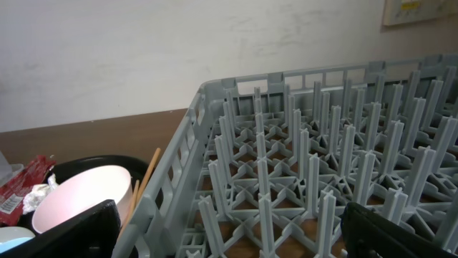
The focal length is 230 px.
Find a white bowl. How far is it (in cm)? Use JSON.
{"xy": [101, 185], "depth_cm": 35.4}
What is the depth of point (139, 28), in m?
0.550
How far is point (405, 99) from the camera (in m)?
0.406
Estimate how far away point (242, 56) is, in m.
0.574
